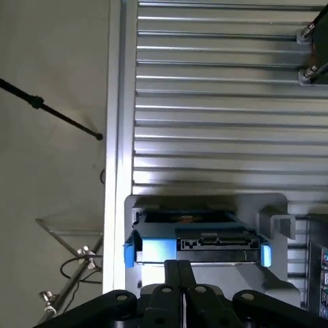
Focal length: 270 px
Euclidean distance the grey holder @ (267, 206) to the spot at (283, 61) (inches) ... 7.6
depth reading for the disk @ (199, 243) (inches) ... 8.2
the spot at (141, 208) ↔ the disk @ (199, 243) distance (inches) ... 4.8
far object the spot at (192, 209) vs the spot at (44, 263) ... spot at (44, 263)
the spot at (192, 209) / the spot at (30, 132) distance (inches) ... 42.8
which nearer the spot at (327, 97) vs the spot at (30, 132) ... spot at (327, 97)
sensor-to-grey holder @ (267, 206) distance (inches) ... 14.1
